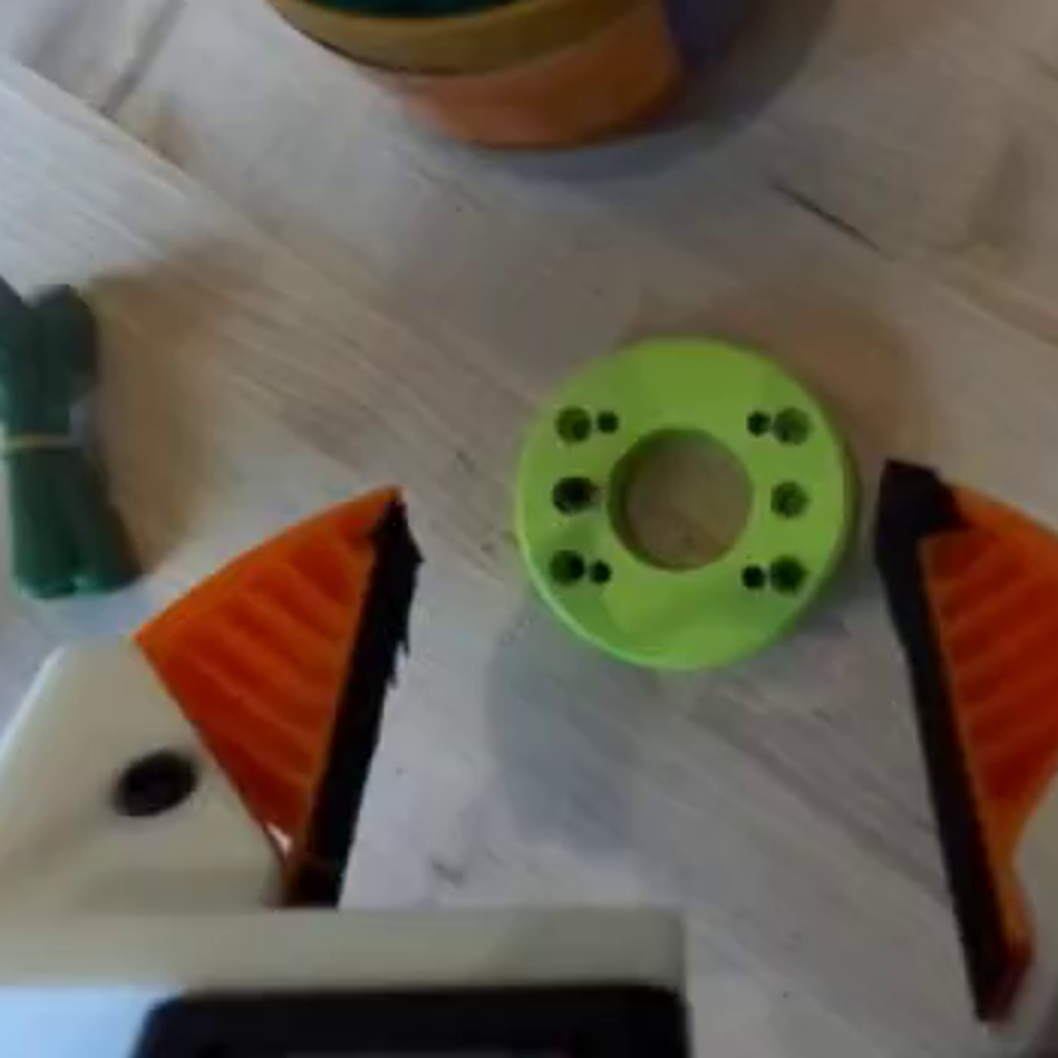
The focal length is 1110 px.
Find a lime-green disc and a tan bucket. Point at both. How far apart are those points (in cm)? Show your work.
Lime-green disc: at (681, 500), depth: about 31.8 cm
Tan bucket: at (539, 92), depth: about 28.6 cm
Difference across the image: about 11.3 cm
Depth difference = 31.8 - 28.6 = 3.2 cm
Straight-line distance = sqrt(difference across the image^2 + depth difference^2) = sqrt(11.3^2 + 3.2^2) = 11.7 cm
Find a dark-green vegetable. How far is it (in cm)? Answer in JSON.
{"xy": [43, 427], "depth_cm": 33.7}
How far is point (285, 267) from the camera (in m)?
0.360
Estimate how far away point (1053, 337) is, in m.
0.320
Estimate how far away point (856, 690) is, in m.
0.312
